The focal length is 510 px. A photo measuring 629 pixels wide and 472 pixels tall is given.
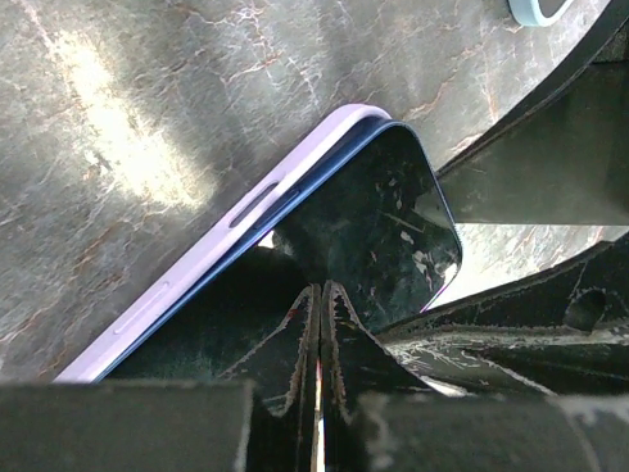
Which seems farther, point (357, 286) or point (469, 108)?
point (469, 108)

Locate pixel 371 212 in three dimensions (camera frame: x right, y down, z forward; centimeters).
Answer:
(1.8, -0.7, 15.5)

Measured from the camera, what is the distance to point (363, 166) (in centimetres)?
14.9

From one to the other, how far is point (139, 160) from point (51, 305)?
0.04 m

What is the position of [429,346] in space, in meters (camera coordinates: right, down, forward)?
(0.031, 0.030, 0.134)

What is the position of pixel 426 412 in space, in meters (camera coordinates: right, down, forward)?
(0.008, 0.012, 0.034)

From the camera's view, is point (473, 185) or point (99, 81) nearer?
point (99, 81)

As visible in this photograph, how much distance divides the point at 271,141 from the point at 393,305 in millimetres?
70

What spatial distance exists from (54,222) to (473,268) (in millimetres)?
183

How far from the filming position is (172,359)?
136mm

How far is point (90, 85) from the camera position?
0.376ft

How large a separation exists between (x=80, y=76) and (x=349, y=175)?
7.3 cm

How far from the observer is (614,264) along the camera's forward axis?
88 millimetres

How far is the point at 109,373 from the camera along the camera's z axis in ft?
0.43

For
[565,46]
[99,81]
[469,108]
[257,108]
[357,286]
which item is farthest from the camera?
[565,46]

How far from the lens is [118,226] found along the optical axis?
128 mm

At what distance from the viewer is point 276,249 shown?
0.468 ft

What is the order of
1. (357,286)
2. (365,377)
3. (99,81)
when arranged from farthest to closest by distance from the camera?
(357,286) > (99,81) > (365,377)

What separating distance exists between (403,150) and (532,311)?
0.07m

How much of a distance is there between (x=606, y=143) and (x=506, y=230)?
0.11 meters

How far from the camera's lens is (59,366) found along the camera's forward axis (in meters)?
0.13

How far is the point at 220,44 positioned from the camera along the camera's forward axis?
0.13 m
